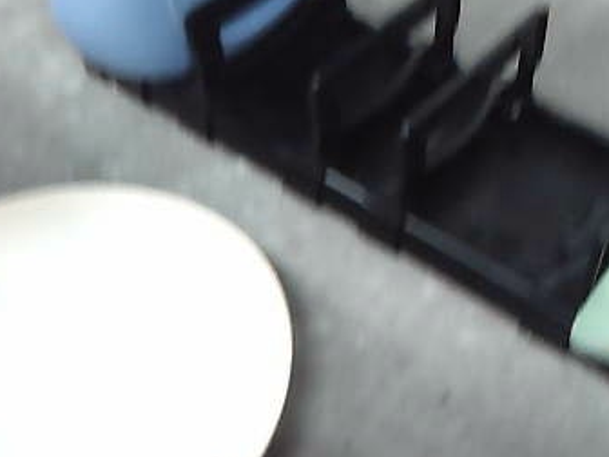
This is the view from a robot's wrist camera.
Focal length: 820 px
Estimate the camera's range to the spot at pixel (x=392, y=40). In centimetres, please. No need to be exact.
38

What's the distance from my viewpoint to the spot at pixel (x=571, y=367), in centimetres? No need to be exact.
33

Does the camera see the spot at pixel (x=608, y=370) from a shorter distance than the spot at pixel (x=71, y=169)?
yes

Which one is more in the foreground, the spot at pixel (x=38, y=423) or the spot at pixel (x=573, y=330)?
spot at pixel (x=573, y=330)

